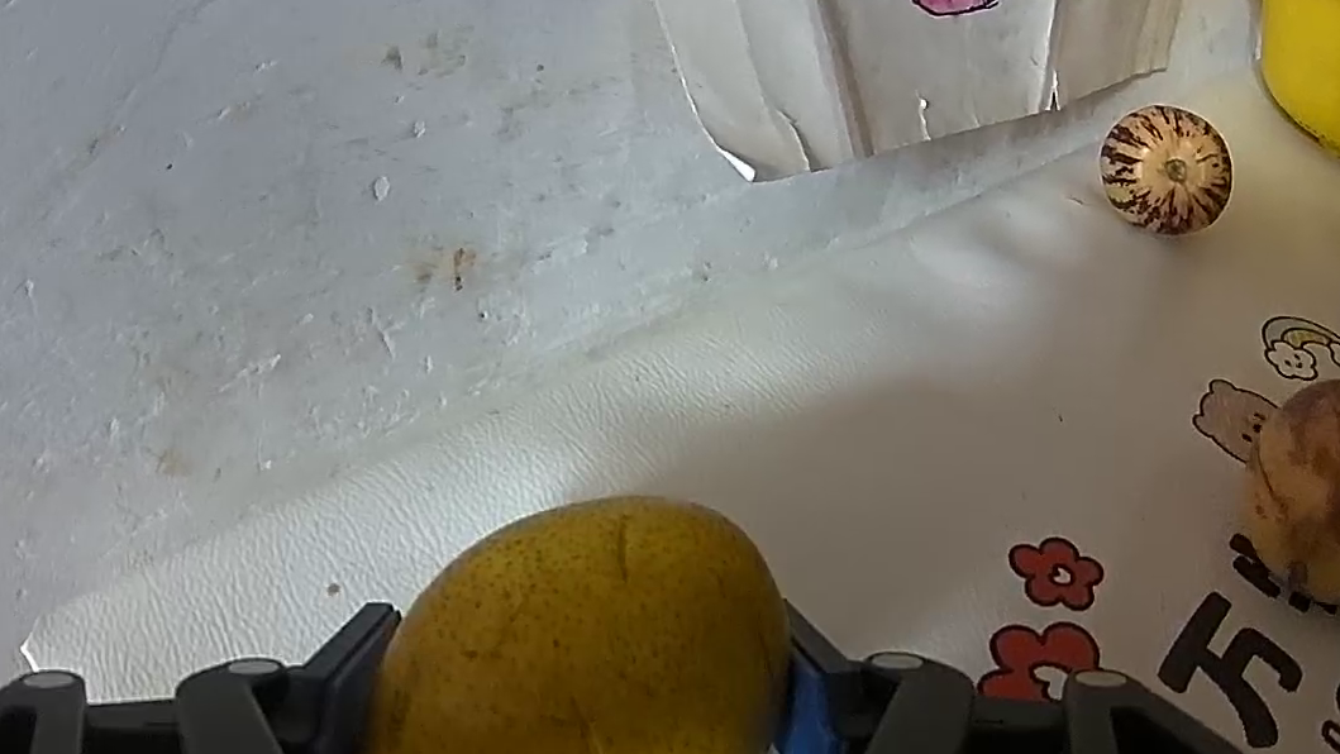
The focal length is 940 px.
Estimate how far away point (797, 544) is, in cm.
19.0
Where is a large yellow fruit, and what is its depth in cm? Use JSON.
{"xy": [575, 704], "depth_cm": 10.2}
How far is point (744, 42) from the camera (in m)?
0.208
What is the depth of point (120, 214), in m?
0.157
